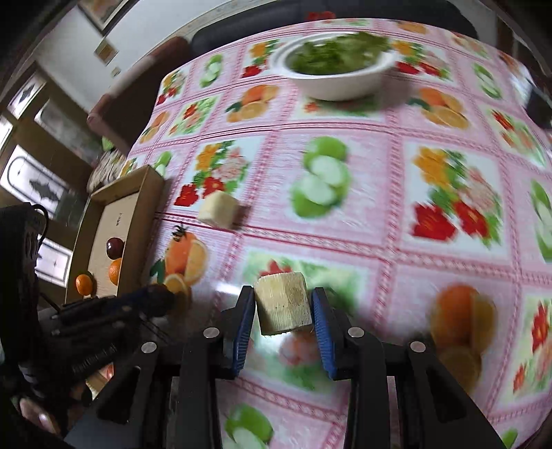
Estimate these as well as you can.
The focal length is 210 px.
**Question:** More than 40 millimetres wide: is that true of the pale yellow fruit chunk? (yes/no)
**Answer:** No.

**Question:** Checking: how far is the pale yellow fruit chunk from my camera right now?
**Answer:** 107 millimetres.

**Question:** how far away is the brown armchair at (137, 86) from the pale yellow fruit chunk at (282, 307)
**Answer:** 1534 millimetres.

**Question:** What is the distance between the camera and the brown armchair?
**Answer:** 847 millimetres.

